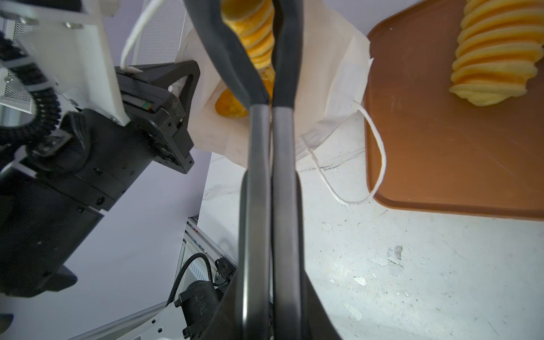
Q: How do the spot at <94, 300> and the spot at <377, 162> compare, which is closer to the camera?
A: the spot at <377, 162>
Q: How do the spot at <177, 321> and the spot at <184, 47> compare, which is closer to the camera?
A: the spot at <184, 47>
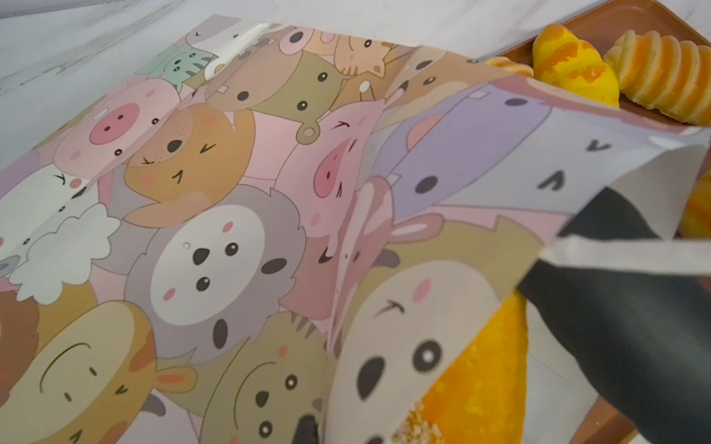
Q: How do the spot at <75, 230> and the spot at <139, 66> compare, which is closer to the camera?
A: the spot at <75, 230>
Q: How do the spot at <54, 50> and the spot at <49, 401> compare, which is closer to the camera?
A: the spot at <49, 401>
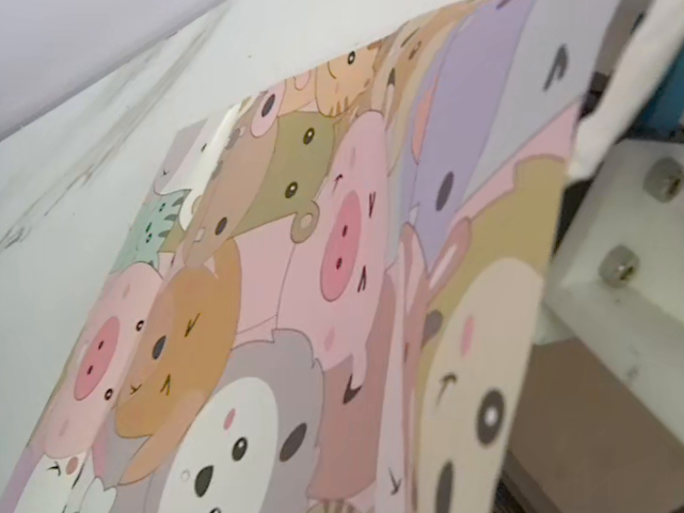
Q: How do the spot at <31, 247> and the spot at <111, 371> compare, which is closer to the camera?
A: the spot at <111, 371>
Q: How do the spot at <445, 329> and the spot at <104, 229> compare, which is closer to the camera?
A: the spot at <445, 329>
